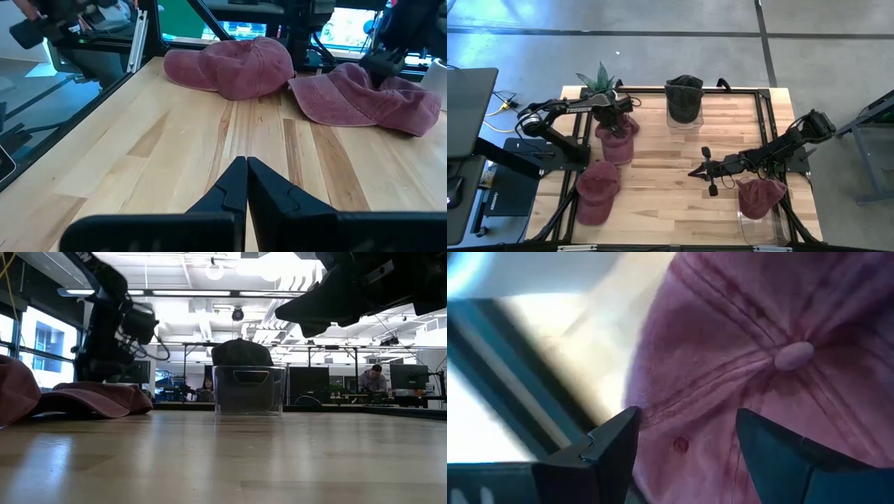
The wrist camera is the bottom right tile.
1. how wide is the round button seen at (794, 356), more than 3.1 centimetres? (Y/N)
N.
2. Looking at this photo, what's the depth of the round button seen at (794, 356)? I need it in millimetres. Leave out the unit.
121
